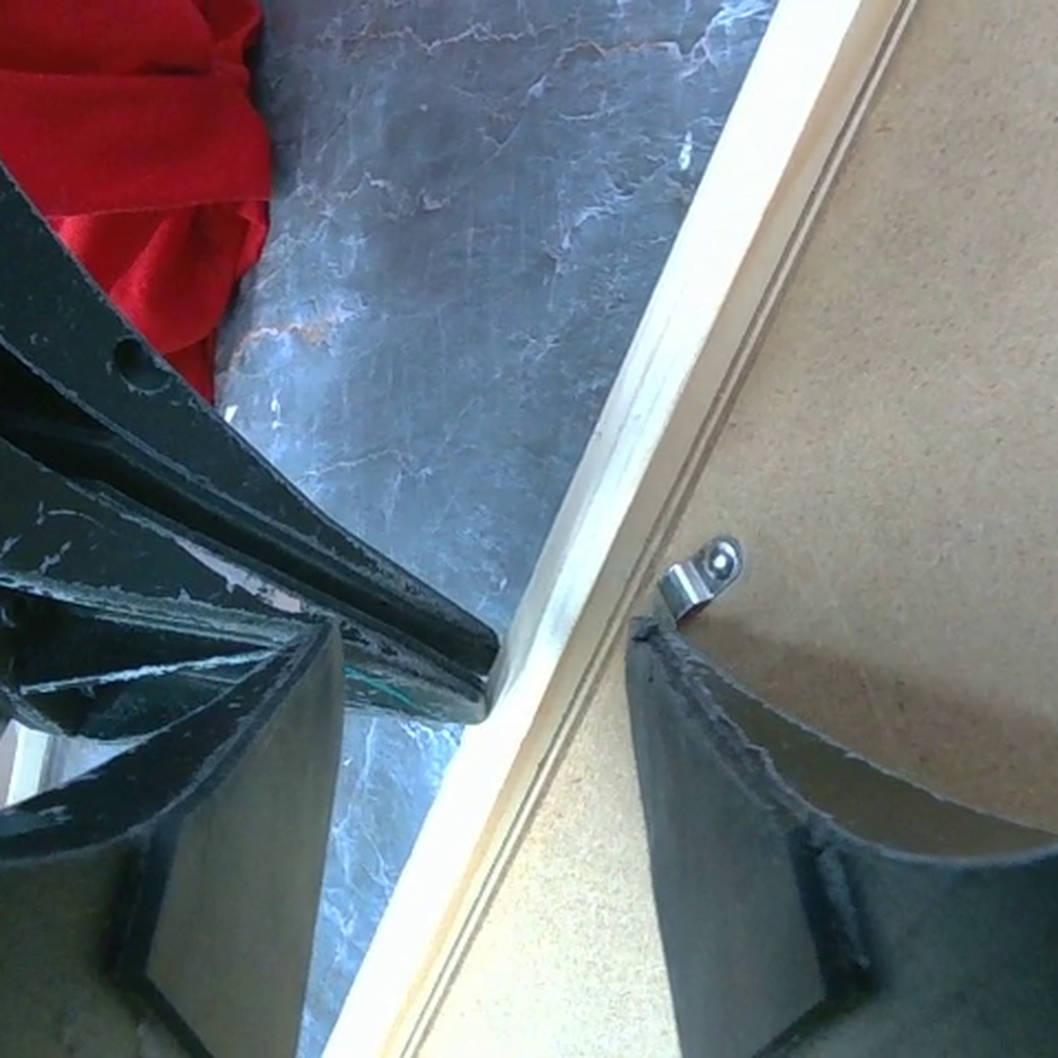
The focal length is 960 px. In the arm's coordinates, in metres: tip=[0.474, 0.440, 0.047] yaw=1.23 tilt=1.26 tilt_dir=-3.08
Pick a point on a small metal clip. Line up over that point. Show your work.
Small metal clip: pixel (702, 578)
Going straight down, the gripper lands at: (560, 643)
Offset right in the image ≈ 0.024 m
Offset up in the image ≈ 0.008 m
Image right, in the arm's axes = (cos(yaw), sin(yaw)) = (cos(1.23), sin(1.23)) = (0.334, 0.942)
Image up, in the arm's axes = (-sin(yaw), cos(yaw)) = (-0.942, 0.334)
Move = offset right · image right + offset up · image up = 0.024 · (0.334, 0.942) + 0.008 · (-0.942, 0.334) = (0.000, 0.025) m
New position = tip + move = (0.474, 0.440) + (0.000, 0.025) = (0.474, 0.465) m
Length of the move = √(0.000² + 0.025²) = 0.025 m
Lined up to begin with (within 0.02 m)? 0.025 ≥ 0.02, so no
